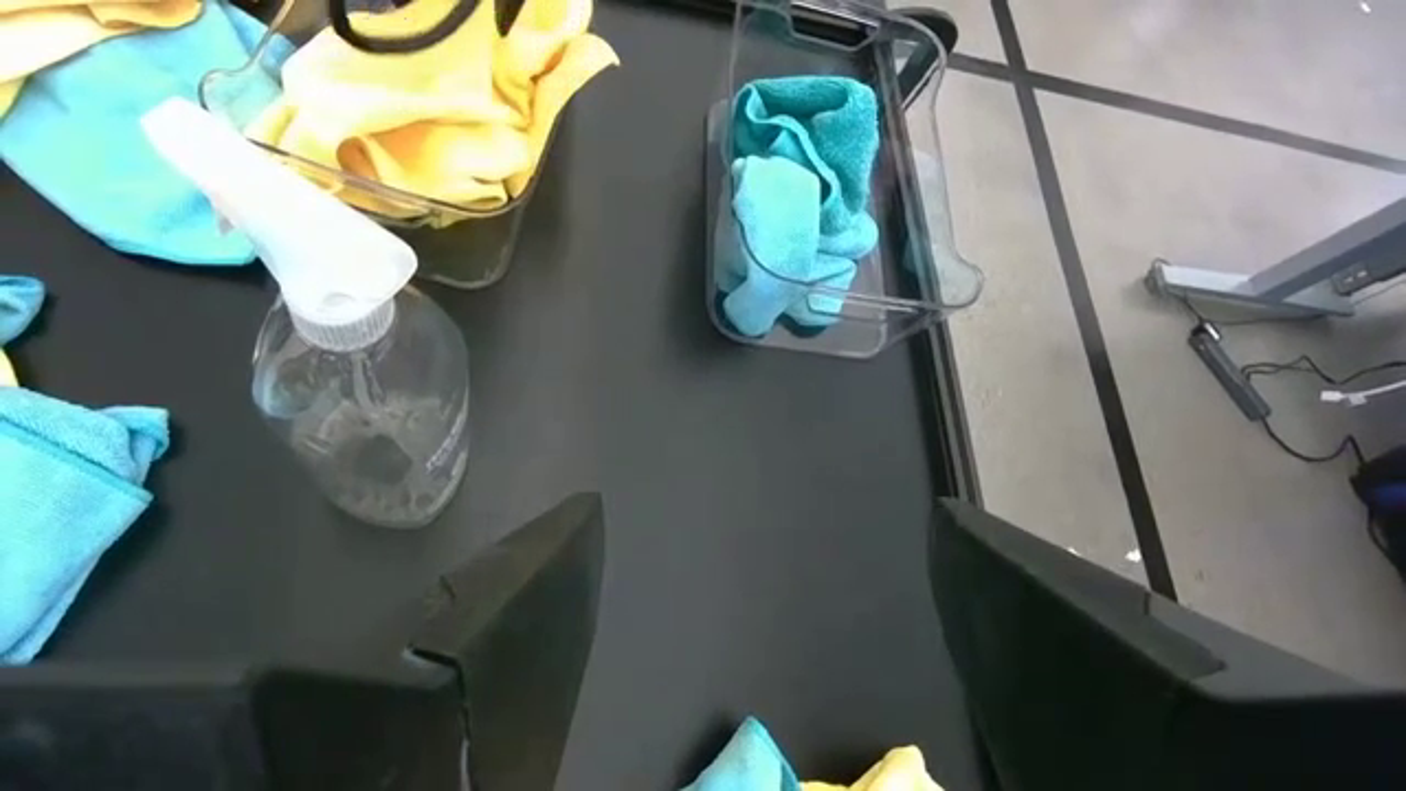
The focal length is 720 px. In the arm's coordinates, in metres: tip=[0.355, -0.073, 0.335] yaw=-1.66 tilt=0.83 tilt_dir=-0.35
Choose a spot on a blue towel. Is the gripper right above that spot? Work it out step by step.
Blue towel: at (791, 187)
Going straight down, the gripper lands at: (569, 674)
Gap right in the image ≈ 0.103 m
Gap up in the image ≈ 0.274 m
Image right, in the arm's axes = (cos(yaw), sin(yaw)) = (cos(-1.66), sin(-1.66)) = (-0.089, -0.996)
Image up, in the arm's axes = (-sin(yaw), cos(yaw)) = (0.996, -0.089)
Move = gap right × image right + gap up × image up = 0.103 × (-0.089, -0.996) + 0.274 × (0.996, -0.089) = (0.264, -0.127) m
New position = tip + move = (0.355, -0.073) + (0.264, -0.127) = (0.619, -0.200) m
Distance to move = √(0.264² + (-0.127)²) = 0.293 m
Lined up (within 0.02 m)? 0.293 ≥ 0.02, so no
